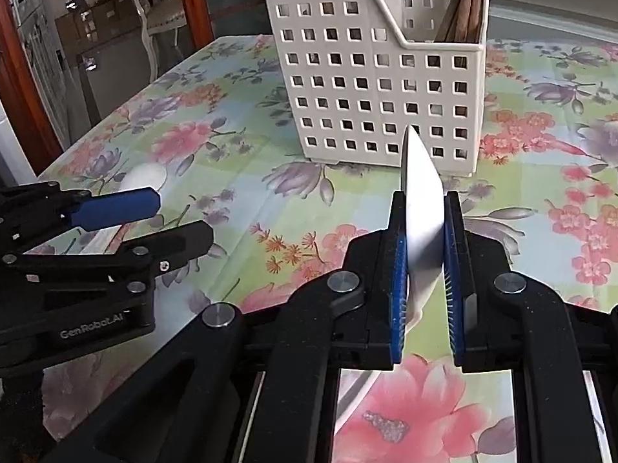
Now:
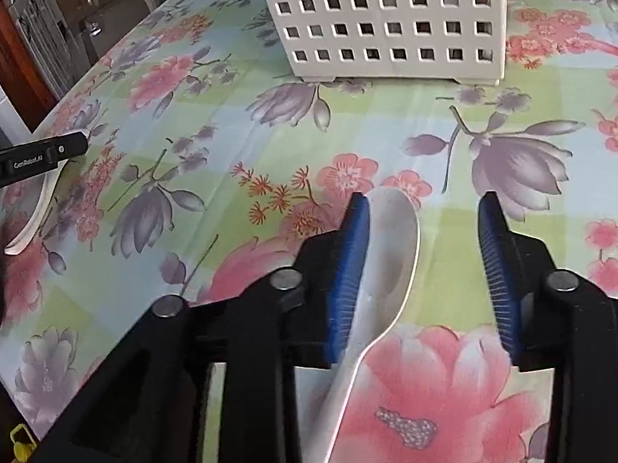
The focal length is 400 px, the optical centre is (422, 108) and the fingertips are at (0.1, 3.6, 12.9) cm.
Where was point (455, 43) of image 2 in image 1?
[438, 143]
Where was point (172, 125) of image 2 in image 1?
[194, 184]
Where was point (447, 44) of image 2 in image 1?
[431, 143]
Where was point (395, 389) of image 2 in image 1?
[378, 397]
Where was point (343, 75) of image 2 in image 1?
[346, 160]
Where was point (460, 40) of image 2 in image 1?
[442, 141]
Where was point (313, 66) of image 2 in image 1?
[321, 150]
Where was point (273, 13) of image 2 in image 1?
[292, 104]
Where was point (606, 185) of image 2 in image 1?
[549, 258]
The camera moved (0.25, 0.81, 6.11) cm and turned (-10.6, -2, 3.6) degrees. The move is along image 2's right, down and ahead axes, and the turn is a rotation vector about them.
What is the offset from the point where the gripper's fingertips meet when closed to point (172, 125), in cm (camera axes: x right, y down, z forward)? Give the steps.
In image 1: (194, 184)
Lens distortion: too large to triangulate
Depth: about 25.6 cm
Right of the camera: about -18.7 cm
Down from the camera: about 1.3 cm
From the fingertips = (right, down, depth) - fingertips = (-18.7, 1.3, 25.6) - (0.1, 3.6, 12.9) = (-18.8, -2.3, 12.7) cm
Would the fingertips close on that exact spot? no
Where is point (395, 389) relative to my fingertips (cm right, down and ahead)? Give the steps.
In image 1: (378, 397)
Lens distortion: too large to triangulate
Depth: about 12.0 cm
Right of the camera: about -1.0 cm
Down from the camera: about 10.3 cm
From the fingertips = (right, down, depth) - fingertips = (-1.0, 10.3, 12.0) - (0.1, 3.6, 12.9) = (-1.1, 6.7, -0.9) cm
Would the fingertips close on that exact spot? no
